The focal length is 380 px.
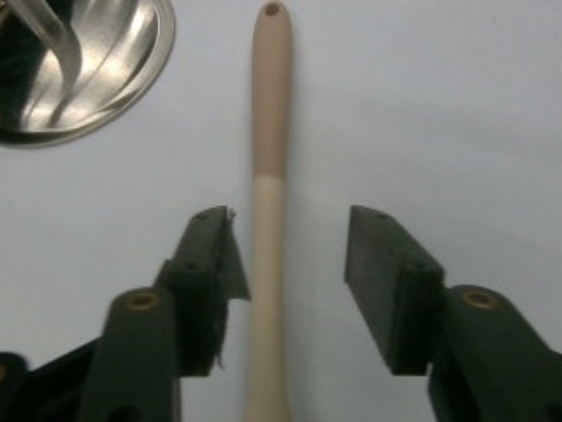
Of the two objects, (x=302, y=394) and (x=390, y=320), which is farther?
(x=302, y=394)

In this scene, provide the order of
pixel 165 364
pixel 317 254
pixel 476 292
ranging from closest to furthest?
pixel 165 364 < pixel 476 292 < pixel 317 254

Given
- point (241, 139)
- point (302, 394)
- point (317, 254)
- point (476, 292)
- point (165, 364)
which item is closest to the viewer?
point (165, 364)

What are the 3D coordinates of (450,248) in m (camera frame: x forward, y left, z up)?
(0.169, -0.072, -0.016)

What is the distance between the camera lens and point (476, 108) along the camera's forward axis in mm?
194

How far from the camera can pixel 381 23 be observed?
217 mm

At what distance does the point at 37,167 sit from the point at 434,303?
0.202 meters

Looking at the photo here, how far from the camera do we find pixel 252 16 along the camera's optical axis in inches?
8.81

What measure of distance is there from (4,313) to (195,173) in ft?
0.362

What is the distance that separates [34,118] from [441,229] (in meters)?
0.218

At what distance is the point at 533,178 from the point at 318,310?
114 mm

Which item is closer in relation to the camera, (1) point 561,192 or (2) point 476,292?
(2) point 476,292

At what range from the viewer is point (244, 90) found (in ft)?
0.672

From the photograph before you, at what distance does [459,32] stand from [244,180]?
0.142 m

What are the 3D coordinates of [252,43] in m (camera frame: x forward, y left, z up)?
(0.215, 0.017, 0.095)

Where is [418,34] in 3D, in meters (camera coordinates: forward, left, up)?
(0.213, -0.075, 0.096)

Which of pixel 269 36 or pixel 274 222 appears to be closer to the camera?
pixel 274 222

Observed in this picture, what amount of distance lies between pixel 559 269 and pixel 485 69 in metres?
0.104

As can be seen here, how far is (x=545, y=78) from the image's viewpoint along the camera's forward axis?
199 mm

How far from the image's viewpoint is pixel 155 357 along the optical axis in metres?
0.056

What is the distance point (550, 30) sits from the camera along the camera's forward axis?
0.687 ft

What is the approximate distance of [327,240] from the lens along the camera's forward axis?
17.3 centimetres

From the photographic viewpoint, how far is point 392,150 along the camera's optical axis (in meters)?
0.188
